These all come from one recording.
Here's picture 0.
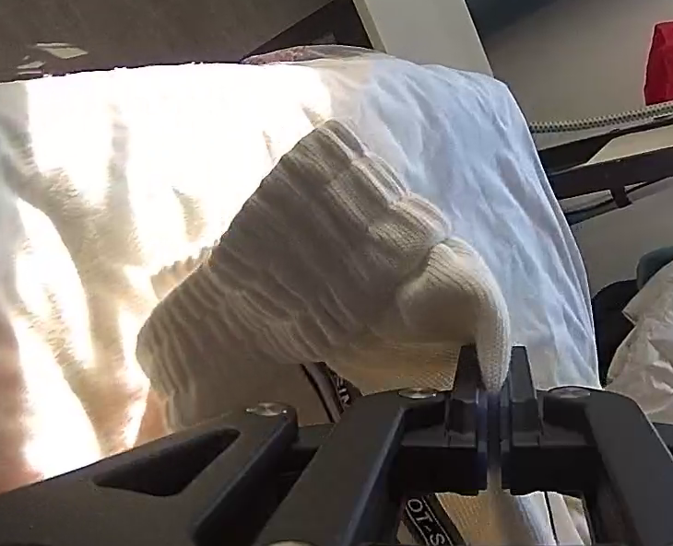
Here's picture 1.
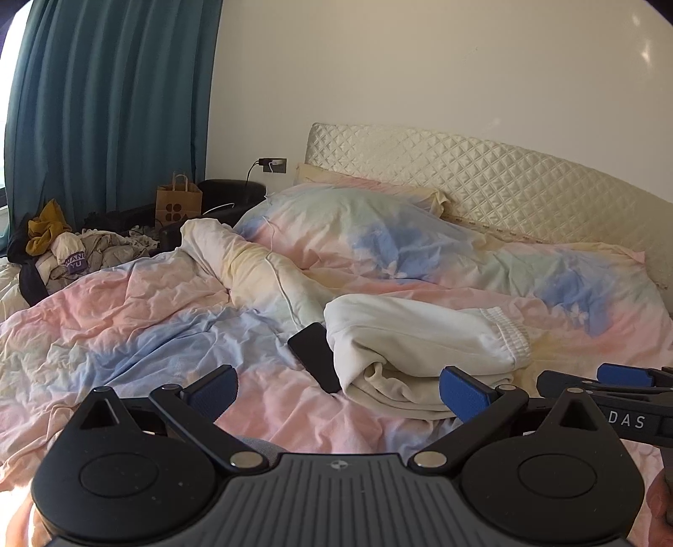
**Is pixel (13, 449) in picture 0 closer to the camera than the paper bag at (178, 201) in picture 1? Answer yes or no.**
Yes.

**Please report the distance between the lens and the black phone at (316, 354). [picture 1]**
Roughly 544 millimetres.

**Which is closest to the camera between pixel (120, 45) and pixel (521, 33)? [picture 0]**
Pixel (120, 45).

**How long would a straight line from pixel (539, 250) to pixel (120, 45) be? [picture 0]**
Roughly 929 millimetres.

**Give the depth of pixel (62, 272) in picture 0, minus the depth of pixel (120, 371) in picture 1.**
-189 millimetres.

